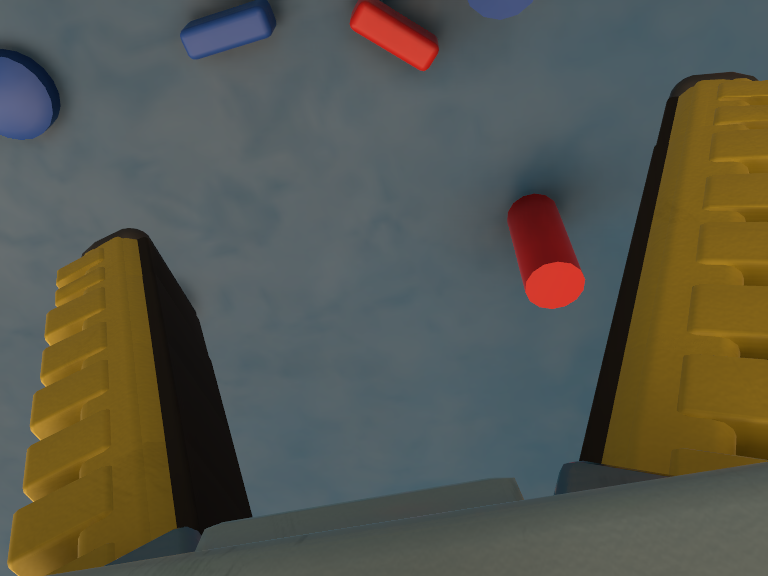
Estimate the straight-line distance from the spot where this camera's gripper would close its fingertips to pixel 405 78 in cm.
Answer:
14.8

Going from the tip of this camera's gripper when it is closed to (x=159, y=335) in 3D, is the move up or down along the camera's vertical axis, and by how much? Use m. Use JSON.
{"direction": "down", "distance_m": 0.023}

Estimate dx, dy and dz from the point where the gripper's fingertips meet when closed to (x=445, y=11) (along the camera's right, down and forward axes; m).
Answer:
(0.020, -0.092, 0.113)

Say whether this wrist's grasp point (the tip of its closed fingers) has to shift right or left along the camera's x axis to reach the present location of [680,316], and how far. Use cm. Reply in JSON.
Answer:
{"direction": "right", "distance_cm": 3.0}

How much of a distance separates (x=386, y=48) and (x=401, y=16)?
0.047 feet

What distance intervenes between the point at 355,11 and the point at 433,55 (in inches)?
1.31

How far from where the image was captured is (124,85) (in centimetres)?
27.3

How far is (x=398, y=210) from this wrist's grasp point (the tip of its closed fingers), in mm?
169

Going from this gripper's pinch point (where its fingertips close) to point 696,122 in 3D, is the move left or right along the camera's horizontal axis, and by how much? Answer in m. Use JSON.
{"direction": "right", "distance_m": 0.047}

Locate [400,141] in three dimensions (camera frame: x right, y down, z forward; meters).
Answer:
(0.007, -0.064, 0.286)

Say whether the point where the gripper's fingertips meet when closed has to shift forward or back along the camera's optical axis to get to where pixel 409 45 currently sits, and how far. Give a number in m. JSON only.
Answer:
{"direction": "forward", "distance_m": 0.105}

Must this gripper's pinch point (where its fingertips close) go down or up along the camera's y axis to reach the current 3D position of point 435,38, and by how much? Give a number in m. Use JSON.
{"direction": "up", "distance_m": 0.081}

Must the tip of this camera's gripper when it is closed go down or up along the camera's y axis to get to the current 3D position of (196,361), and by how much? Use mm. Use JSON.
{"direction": "down", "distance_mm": 29}

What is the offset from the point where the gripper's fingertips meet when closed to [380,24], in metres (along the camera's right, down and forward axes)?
(-0.005, -0.082, 0.101)

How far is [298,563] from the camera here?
0.052 m

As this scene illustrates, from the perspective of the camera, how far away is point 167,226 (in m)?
0.314

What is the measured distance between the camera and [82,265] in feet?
0.432

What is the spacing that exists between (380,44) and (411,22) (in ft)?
0.053

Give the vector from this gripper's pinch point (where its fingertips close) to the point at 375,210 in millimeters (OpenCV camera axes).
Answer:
(-8, -21, 168)

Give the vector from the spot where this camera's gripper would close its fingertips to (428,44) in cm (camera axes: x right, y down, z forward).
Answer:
(1.3, -7.6, 10.6)
